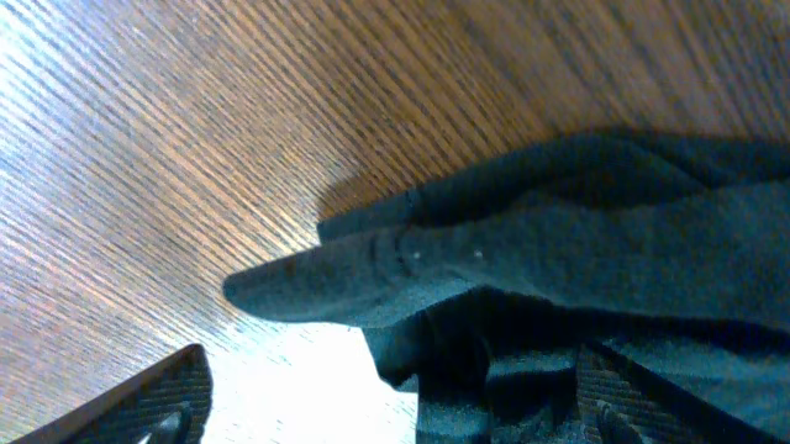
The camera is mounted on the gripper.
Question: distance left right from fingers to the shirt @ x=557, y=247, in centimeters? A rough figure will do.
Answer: 3 to the right

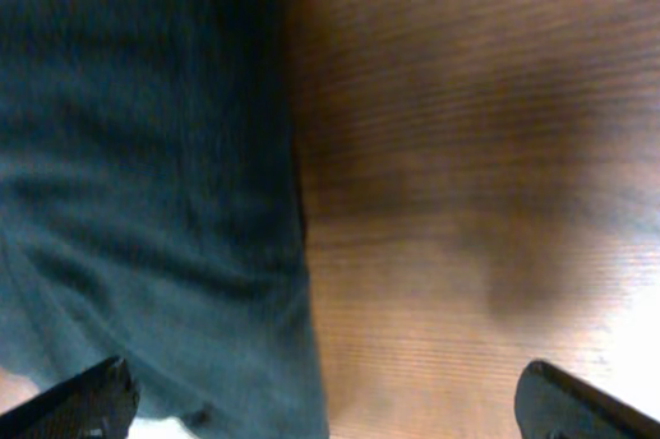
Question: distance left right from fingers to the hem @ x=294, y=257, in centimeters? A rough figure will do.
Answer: 1 to the left

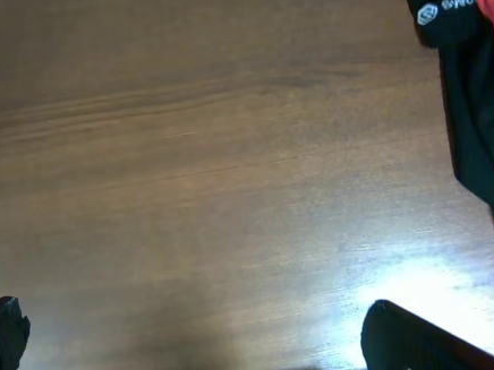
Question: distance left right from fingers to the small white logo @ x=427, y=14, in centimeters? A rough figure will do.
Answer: 24 to the right

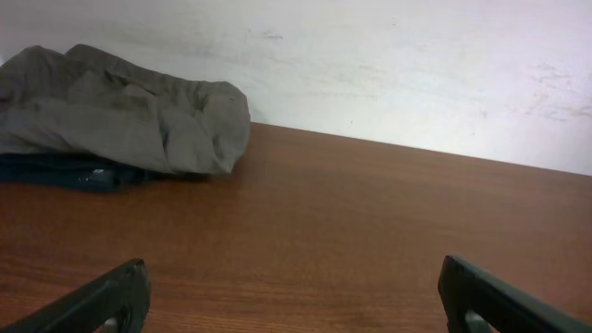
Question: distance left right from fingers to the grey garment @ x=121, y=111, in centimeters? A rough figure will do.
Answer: 22 to the left

